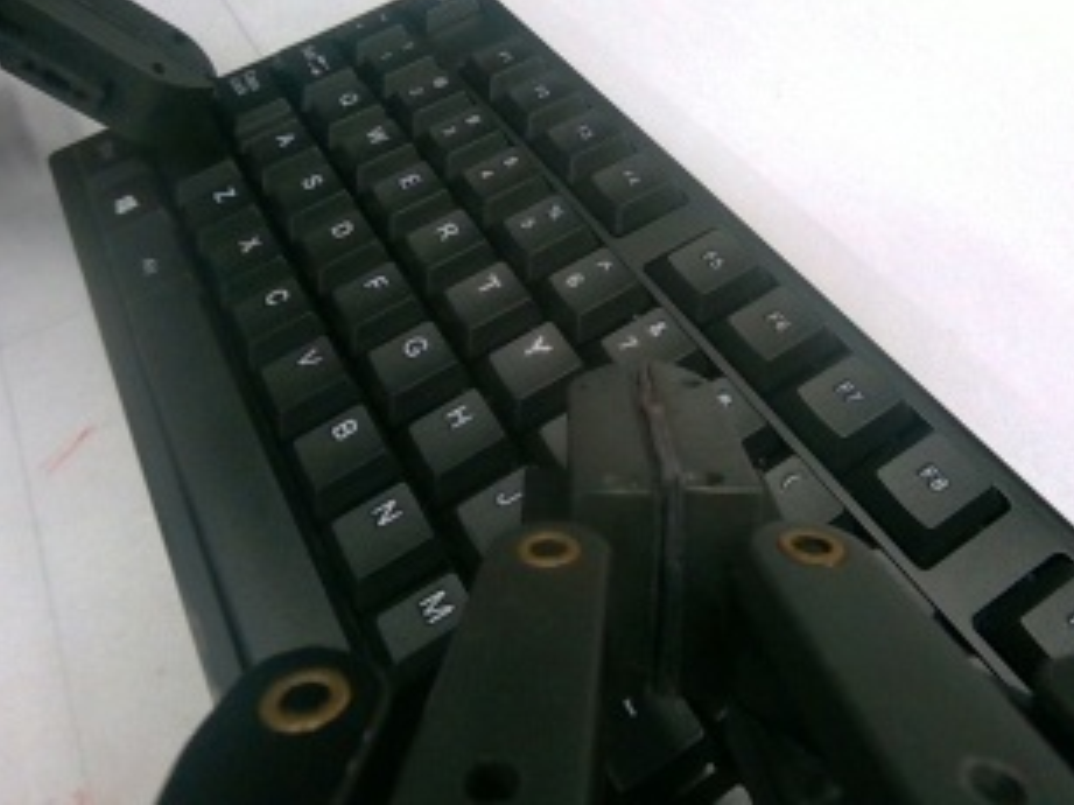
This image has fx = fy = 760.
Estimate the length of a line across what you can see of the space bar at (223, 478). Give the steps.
True size ≈ 1.6 cm
Edges: (187, 493), (268, 461)
Size in the image = sqrt((268 - 187)^2 + (493 - 461)^2) = 87 px
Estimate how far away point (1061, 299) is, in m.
0.165
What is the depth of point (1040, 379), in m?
0.155
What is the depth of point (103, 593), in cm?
14.6
